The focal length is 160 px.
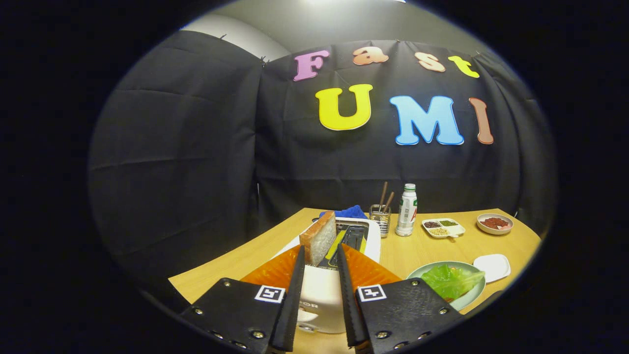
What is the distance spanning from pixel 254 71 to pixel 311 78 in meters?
0.494

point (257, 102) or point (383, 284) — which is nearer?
point (383, 284)

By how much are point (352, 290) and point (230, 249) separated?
1011 mm

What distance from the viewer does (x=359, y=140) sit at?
731 millimetres

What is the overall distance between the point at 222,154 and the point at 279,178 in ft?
1.234

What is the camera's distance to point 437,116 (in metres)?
0.559

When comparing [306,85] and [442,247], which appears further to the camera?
[306,85]

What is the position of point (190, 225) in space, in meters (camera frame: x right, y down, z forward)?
(-0.643, 0.239, 0.577)

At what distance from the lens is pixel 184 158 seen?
54.1cm

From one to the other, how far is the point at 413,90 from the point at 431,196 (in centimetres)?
61.9

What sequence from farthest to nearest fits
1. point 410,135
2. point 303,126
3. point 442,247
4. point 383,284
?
point 303,126
point 410,135
point 442,247
point 383,284

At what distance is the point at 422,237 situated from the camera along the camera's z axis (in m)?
0.442

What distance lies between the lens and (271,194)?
96.7 centimetres

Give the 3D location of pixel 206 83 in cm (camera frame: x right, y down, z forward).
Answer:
(-63.3, -63.5, 53.3)

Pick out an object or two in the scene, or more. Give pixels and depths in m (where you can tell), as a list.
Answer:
- plate (470, 295)
- wooden desk (235, 265): 0.345 m
- white toaster (322, 295)

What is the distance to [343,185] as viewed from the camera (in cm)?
78.5

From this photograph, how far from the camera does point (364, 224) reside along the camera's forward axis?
0.896 feet

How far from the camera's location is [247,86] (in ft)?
2.719
